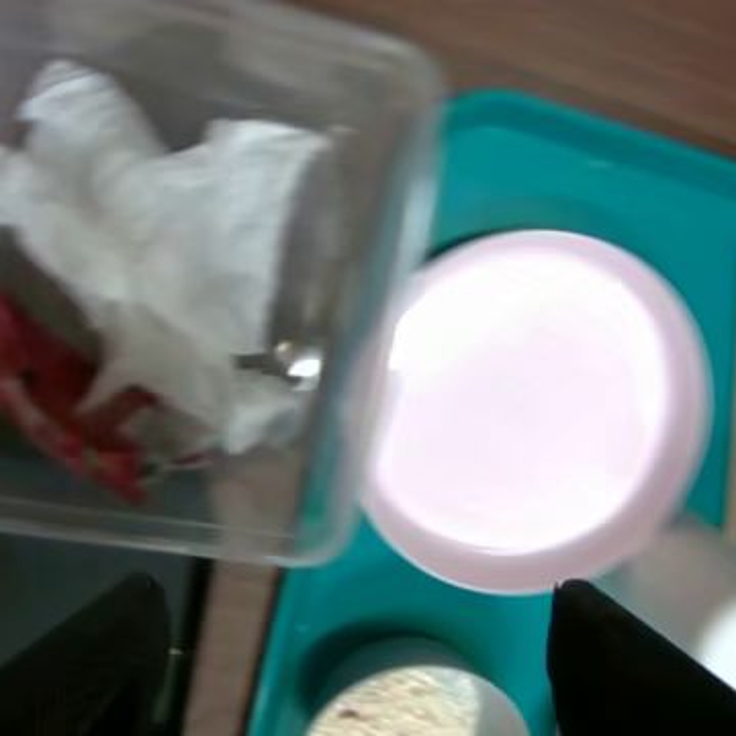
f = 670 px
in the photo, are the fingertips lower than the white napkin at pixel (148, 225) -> Yes.
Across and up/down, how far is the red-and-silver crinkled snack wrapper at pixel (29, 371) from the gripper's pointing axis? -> It's 133 mm left and 45 mm down.
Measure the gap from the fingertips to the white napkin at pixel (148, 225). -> 216 mm away.
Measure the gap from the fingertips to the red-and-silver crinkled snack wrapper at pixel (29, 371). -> 218 mm away.
